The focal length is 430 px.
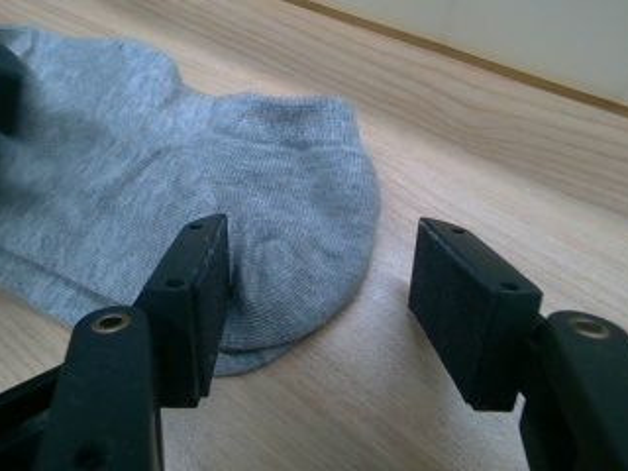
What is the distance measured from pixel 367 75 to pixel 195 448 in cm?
13.0

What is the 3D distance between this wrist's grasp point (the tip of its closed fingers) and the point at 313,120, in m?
0.038

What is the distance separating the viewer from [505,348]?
69mm

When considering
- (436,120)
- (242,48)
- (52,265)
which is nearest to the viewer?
(52,265)

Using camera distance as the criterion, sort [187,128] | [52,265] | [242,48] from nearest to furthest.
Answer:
1. [52,265]
2. [187,128]
3. [242,48]

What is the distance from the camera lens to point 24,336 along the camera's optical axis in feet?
0.348

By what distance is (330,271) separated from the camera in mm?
98

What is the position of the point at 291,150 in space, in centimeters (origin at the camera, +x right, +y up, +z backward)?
(-0.6, 2.3, -11.6)

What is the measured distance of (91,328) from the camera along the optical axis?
6.0 cm

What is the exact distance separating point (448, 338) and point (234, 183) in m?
0.063

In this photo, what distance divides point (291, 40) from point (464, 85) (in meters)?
0.067

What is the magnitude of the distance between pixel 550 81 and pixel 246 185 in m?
0.108

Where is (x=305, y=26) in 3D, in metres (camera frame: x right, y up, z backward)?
(-0.004, 0.084, -0.171)

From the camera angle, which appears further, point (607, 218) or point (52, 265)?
point (607, 218)

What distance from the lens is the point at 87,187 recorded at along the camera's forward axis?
0.110m

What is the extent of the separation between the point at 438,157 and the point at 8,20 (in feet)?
0.639

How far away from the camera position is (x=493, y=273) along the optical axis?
0.234ft

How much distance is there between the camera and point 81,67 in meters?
0.135

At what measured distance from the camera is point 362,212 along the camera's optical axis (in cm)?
10.4

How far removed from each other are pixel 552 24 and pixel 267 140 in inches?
3.57

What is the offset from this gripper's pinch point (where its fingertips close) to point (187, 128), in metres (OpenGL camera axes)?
(-0.038, 0.038, -0.009)

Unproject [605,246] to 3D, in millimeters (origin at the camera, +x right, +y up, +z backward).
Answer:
(77, -3, -118)

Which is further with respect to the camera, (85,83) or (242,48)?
(242,48)

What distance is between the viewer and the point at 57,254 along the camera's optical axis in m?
0.102

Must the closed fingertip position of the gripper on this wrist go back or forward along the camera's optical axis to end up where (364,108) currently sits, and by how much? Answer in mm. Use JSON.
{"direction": "forward", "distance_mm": 33}

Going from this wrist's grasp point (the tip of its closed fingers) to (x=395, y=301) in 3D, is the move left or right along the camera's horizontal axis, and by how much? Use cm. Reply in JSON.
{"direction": "right", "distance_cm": 1.9}
